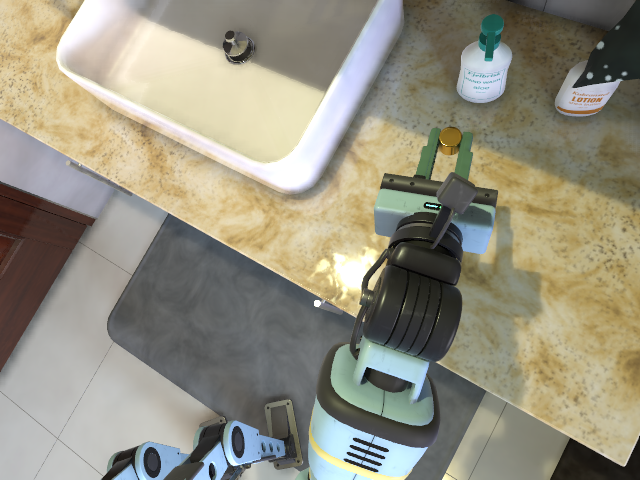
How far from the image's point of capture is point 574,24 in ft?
2.468

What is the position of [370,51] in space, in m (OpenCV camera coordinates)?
(0.078, -0.291, 0.732)

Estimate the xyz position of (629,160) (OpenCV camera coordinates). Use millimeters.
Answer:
(451, -116, 691)

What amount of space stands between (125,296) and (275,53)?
118.7 cm

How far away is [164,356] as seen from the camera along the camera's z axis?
1616 mm

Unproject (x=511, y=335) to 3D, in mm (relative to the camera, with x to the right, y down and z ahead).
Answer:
(274, 136, 677)

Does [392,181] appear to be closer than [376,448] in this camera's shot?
No

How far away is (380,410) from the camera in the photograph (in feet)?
1.309

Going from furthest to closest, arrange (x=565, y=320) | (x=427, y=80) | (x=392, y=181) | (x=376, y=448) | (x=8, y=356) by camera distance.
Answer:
(x=8, y=356) > (x=427, y=80) > (x=565, y=320) > (x=392, y=181) > (x=376, y=448)

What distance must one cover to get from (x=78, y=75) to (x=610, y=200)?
2.820ft

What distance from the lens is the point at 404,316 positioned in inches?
15.18

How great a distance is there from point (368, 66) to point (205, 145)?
0.939ft

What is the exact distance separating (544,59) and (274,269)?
0.546m

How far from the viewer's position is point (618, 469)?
1.258 metres

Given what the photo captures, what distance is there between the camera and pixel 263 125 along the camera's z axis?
0.815 m

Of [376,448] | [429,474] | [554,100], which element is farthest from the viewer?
[429,474]

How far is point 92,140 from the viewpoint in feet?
3.012

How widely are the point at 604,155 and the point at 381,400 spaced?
538mm

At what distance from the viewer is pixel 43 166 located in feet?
4.934

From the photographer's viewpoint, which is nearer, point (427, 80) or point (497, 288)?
point (497, 288)

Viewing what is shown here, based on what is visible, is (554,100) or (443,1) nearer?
(554,100)

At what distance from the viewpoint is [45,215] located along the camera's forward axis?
1604mm

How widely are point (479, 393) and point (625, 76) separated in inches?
42.51
